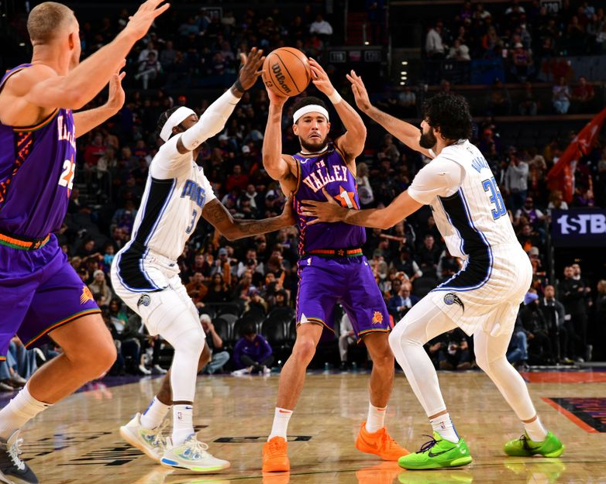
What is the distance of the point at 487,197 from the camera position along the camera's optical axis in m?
5.10

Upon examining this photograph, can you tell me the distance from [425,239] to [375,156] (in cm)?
483

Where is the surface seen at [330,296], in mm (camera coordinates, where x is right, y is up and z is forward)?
(194, -382, 5644)

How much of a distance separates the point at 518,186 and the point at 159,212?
546 inches

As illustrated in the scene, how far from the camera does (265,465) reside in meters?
4.90

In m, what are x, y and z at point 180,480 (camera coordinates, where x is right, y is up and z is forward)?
(-0.72, -1.41, 4.72)

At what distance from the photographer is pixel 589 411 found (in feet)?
24.6

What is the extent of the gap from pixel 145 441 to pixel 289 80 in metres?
2.73

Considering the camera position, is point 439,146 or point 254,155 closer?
point 439,146

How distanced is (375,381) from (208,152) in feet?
47.5

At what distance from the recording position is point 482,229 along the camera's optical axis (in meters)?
5.07

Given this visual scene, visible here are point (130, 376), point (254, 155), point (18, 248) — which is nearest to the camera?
point (18, 248)

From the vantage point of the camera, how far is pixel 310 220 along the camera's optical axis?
230 inches

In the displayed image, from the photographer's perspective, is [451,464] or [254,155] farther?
[254,155]

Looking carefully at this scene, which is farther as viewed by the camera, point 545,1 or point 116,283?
point 545,1

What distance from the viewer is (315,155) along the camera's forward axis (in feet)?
19.8

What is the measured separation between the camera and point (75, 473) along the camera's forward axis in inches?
195

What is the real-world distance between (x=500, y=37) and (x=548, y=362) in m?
12.7

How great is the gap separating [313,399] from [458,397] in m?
1.65

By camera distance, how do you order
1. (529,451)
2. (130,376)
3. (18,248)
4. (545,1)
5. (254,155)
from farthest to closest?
(545,1) > (254,155) > (130,376) > (529,451) > (18,248)

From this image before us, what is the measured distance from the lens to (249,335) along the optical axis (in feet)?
45.5

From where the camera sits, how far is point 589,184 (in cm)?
1802

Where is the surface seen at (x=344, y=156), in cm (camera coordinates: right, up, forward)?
(32, 65, 611)
